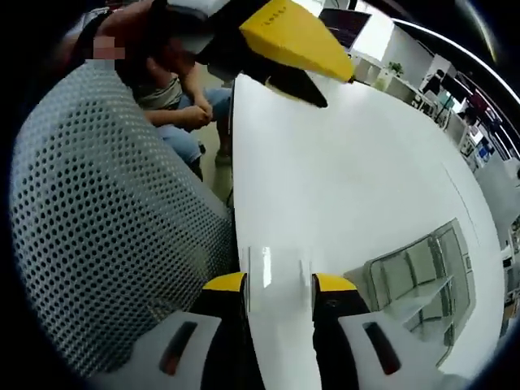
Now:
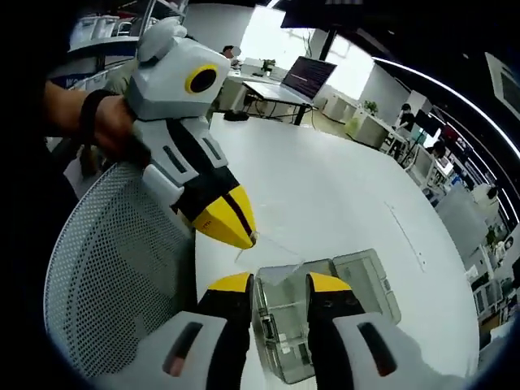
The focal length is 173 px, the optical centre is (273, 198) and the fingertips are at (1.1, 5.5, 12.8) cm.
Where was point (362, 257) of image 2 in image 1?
[444, 232]
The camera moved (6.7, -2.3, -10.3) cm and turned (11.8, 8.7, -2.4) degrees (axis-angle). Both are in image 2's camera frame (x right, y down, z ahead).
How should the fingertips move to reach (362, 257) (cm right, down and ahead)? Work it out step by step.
In image 1: (444, 232)
Lens distortion: too large to triangulate
Depth by eye ≈ 27.5 cm
Right of the camera ≈ 16.5 cm
Down from the camera ≈ 11.0 cm
From the fingertips = (right, down, depth) - fingertips = (16.5, 11.0, 27.5) - (1.1, 5.5, 12.8) = (15.4, 5.5, 14.7) cm
Between the fingers? no
